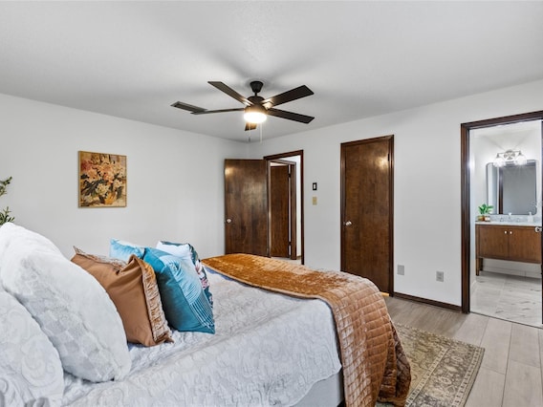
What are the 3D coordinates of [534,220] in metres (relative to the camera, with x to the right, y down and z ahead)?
(4.27, 0.27, 4.88)

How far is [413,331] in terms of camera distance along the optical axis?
9.28 feet

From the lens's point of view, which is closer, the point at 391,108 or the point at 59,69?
the point at 59,69

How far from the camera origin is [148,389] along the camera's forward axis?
0.92 metres

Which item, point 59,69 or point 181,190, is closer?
point 59,69

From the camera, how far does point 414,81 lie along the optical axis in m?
2.87

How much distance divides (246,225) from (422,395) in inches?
145

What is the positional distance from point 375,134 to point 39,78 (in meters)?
3.86

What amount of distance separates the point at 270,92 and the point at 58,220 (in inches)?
114

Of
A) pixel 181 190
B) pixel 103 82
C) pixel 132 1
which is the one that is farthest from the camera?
pixel 181 190

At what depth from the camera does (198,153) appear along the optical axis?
15.8 feet

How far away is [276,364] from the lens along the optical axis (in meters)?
1.29

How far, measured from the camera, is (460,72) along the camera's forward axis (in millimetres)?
2681

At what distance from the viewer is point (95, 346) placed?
933 mm

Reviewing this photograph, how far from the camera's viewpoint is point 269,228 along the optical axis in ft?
17.6

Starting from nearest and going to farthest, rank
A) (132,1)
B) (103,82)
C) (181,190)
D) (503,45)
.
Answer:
(132,1) → (503,45) → (103,82) → (181,190)

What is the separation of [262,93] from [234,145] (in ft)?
8.05

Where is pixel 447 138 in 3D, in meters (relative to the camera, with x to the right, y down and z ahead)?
(2.04, -0.76, 3.45)

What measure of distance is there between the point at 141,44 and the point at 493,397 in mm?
3422

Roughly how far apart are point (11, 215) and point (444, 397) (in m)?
4.24

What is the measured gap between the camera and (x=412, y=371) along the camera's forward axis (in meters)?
2.19

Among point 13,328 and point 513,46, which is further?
point 513,46

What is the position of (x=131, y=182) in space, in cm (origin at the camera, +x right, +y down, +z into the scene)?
(-197, -29, 396)
